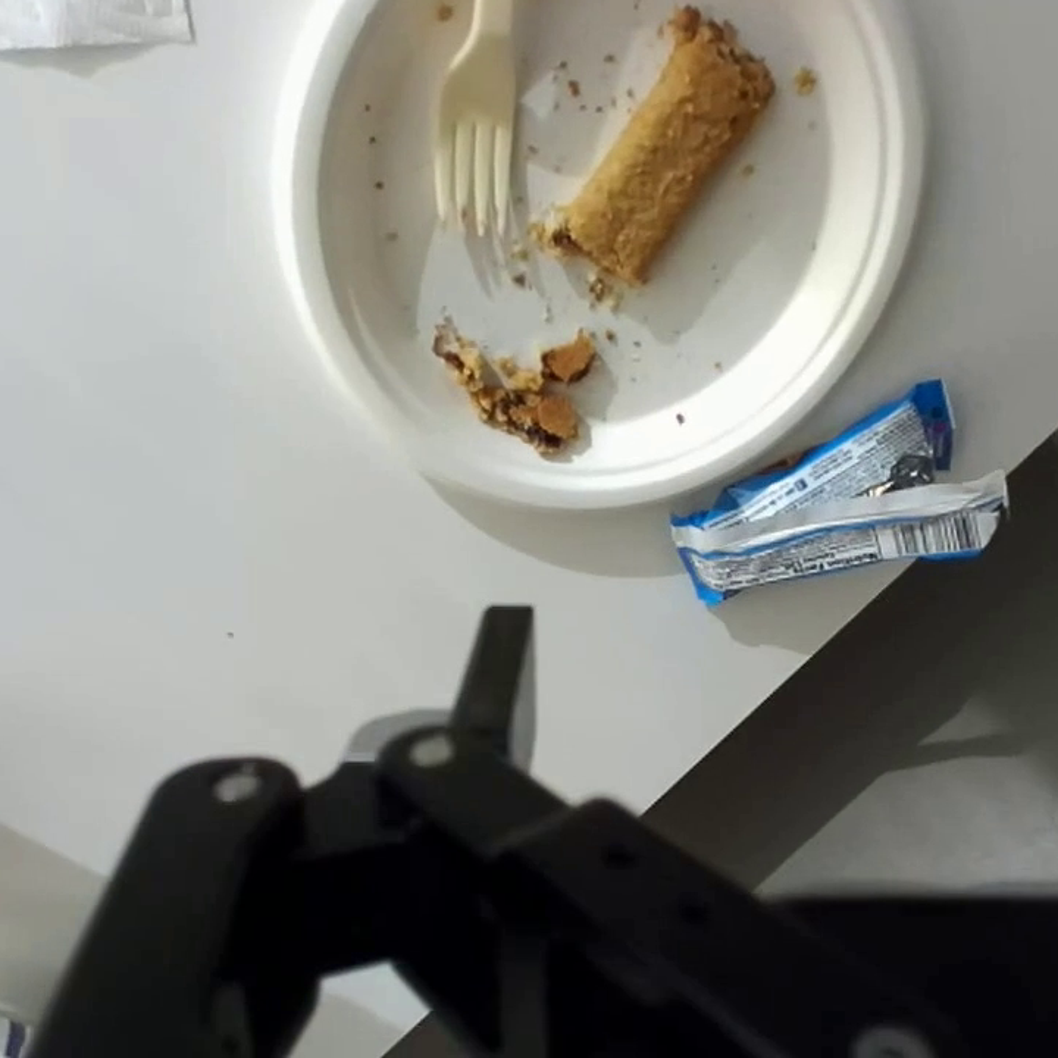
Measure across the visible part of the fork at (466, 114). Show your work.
Physical span ≈ 2.4 cm
Edge pixels: (438, 113), (514, 118)
Apparent span = √((514 − 438)² + (118 − 113)²) = 76 px
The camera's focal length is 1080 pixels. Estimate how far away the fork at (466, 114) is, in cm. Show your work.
Depth = focal length × physical span ÷ apparent span = 1080 × 2.4 ÷ 76 = 34.1 cm
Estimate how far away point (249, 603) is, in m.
0.396
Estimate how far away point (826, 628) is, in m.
0.501
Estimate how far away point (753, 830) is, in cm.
71.4
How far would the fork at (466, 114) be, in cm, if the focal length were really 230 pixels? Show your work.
Depth = focal length × physical span ÷ apparent span = 230 × 2.4 ÷ 76 = 7.3 cm
